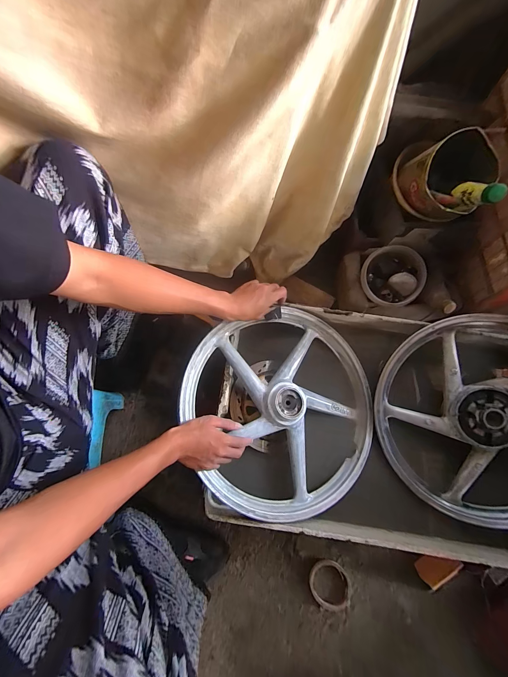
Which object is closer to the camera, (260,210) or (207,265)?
(260,210)

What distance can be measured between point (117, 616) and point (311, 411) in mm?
518

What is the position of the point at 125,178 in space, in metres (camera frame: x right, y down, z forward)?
(-0.224, -0.278, 0.494)

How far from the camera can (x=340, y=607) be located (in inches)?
22.00

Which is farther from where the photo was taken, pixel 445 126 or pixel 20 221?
pixel 445 126

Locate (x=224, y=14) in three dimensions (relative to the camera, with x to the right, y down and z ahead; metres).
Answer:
(-0.036, -0.389, 0.343)

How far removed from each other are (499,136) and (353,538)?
0.895 m

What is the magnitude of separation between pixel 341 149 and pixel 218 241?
29.3 cm

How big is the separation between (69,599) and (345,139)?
758 millimetres

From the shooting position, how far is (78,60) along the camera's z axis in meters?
0.364

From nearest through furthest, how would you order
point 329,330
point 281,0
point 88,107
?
1. point 281,0
2. point 88,107
3. point 329,330

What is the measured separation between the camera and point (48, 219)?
1.066 feet

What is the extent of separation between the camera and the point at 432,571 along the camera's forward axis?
1.889 ft

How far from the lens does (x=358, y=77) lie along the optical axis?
0.417 metres

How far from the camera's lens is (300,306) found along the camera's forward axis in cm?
68.8

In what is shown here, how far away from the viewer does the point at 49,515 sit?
0.292 meters

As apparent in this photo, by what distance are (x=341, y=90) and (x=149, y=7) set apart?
275mm

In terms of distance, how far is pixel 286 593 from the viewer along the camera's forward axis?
0.570m

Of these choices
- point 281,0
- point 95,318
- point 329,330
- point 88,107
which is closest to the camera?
point 281,0

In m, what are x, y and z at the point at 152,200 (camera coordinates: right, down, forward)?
(-0.187, -0.254, 0.520)

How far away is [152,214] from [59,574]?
0.564 meters

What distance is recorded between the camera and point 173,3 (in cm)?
34.2
